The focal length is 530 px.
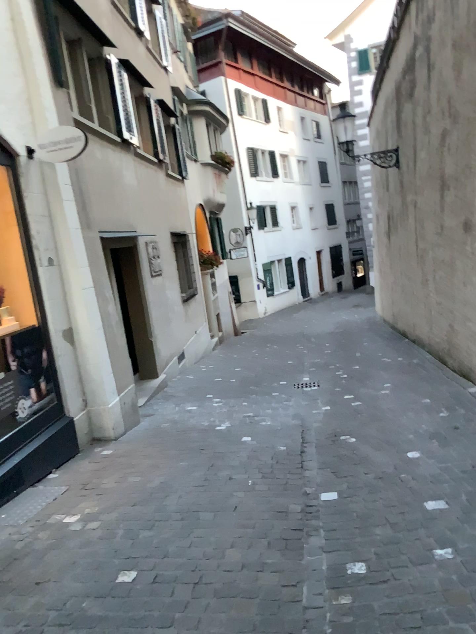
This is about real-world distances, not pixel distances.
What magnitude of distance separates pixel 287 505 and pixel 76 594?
4.23 ft

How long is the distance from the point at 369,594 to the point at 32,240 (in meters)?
3.71

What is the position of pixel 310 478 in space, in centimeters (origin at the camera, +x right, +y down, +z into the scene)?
(49, 113, 354)

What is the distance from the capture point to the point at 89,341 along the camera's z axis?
16.3 ft

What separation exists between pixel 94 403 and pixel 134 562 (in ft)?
8.24

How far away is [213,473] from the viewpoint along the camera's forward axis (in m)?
3.81

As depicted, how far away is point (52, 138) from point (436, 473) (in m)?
3.92

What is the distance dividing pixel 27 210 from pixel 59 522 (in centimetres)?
259

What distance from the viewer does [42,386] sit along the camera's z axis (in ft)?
14.3

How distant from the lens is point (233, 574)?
2.46 meters

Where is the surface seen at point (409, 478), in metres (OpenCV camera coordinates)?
(1.07, 1.05, 3.28)

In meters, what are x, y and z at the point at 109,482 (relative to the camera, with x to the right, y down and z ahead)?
(-0.92, 1.24, 3.77)

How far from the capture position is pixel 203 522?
3.03 metres

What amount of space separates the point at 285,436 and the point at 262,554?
6.46 ft

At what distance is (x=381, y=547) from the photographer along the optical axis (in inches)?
99.6

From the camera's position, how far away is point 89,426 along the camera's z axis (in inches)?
196

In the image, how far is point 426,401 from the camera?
494cm

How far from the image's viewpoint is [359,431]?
14.4ft
